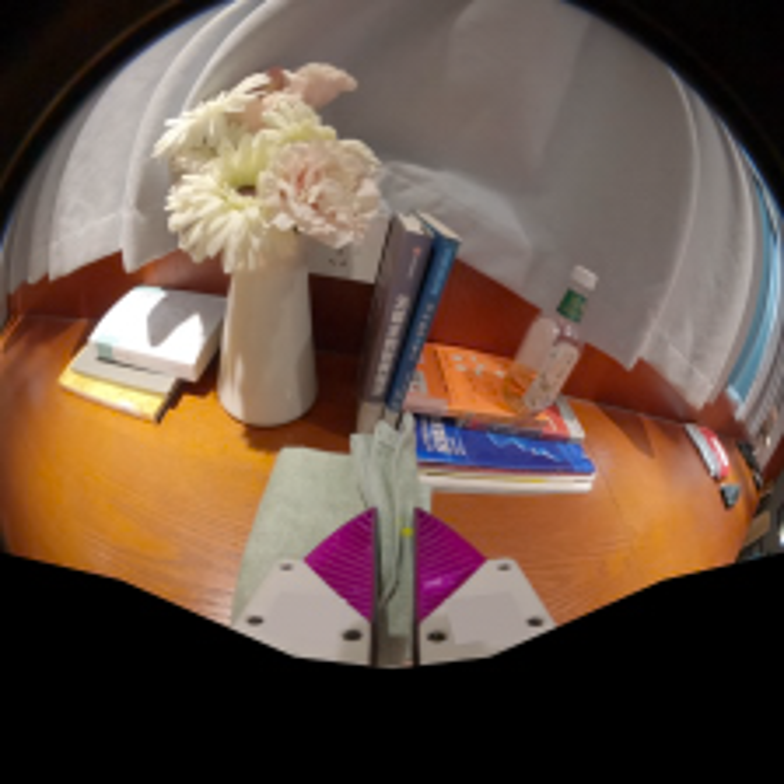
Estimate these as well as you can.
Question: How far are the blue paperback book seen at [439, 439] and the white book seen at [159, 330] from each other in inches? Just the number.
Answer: 15.5

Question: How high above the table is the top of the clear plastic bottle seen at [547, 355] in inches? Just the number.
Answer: 9.5

